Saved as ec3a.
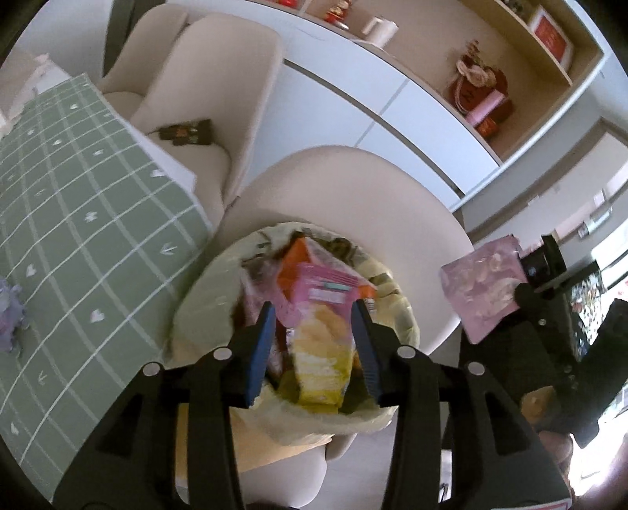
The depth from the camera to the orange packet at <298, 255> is 25.4 cm.
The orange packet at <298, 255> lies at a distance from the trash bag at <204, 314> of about 11.9 cm.
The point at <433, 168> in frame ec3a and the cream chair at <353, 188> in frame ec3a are 64.3 cm apart.
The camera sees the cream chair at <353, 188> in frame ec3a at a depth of 25.7 cm.
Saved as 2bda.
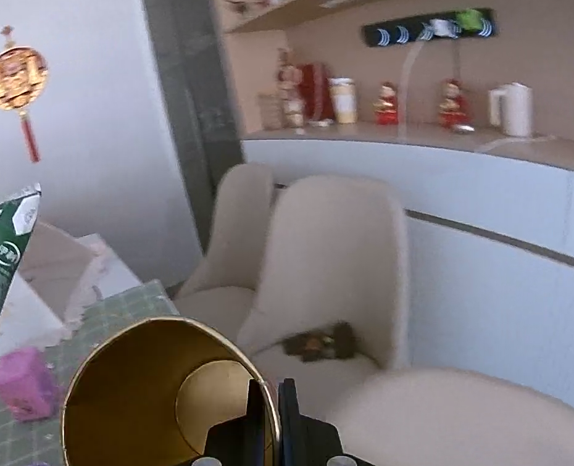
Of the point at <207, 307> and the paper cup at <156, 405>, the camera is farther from the point at <207, 307>.
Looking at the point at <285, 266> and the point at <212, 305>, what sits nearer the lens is the point at <285, 266>.
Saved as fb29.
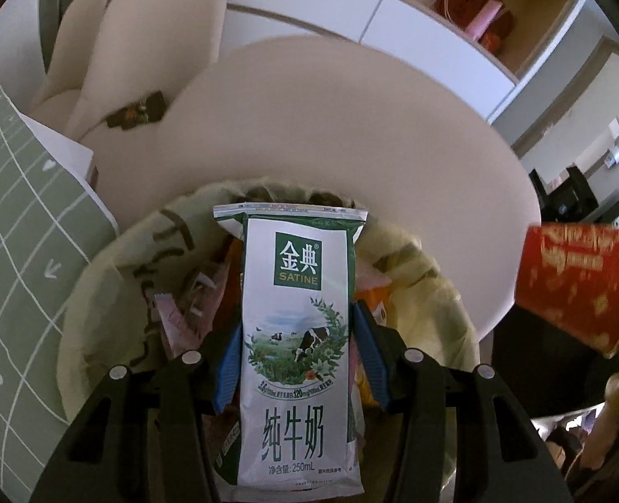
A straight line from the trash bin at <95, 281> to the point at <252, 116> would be 11.7 cm long.
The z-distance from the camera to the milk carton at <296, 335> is 10.4 cm.
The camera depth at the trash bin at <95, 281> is 8.3 cm.
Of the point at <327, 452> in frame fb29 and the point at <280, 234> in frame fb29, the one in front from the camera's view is the point at <327, 452> in frame fb29.
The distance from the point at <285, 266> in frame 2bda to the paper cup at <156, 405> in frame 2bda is 90.2 cm.
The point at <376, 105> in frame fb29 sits 13.3 cm from the camera.
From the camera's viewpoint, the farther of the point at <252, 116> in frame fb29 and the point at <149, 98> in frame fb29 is the point at <149, 98> in frame fb29.
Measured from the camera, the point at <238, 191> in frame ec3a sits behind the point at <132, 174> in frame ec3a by 51.8 cm.
